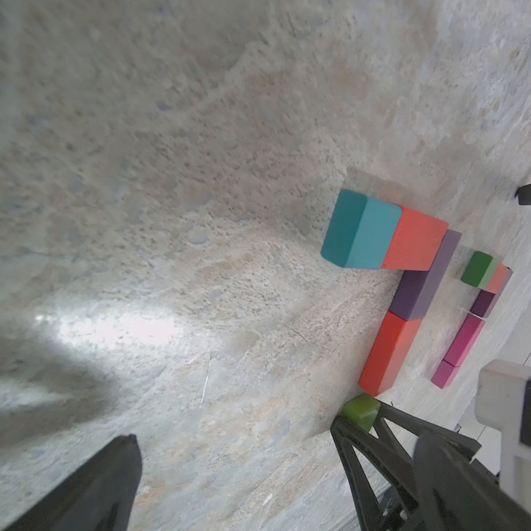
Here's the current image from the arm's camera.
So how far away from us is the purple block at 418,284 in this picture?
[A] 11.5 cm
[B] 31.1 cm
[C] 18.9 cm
[C]
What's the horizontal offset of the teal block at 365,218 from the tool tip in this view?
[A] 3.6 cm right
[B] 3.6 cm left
[A]
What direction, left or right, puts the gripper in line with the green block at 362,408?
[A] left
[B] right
[B]
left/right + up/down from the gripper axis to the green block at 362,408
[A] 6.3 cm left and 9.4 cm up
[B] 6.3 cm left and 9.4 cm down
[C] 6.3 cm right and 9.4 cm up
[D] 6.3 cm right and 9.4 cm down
[D]
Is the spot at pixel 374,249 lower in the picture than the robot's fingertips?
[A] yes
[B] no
[B]
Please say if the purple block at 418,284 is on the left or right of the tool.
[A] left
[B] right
[B]
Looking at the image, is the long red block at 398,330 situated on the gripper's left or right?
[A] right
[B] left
[A]
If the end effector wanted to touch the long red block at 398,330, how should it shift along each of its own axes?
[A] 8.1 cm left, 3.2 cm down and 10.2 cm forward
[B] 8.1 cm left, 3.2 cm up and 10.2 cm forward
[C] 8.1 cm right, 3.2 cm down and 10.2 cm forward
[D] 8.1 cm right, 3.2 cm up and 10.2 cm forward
[C]
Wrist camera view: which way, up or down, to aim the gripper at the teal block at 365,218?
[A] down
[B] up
[B]
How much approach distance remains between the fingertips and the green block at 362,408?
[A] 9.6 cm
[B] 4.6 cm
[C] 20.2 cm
[A]
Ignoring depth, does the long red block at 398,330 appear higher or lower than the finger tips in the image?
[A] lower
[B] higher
[B]
